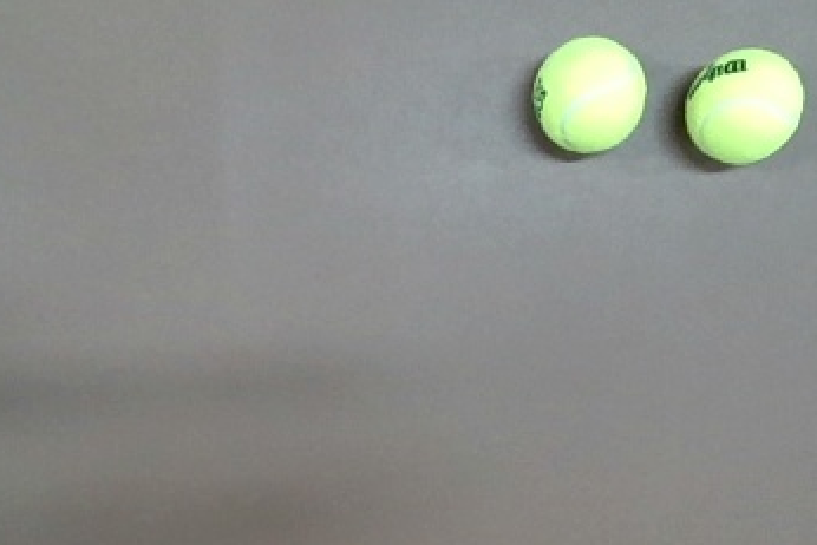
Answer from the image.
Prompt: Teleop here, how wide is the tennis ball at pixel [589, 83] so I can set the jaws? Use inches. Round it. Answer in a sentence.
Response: The tennis ball at pixel [589, 83] measures 3 in across.

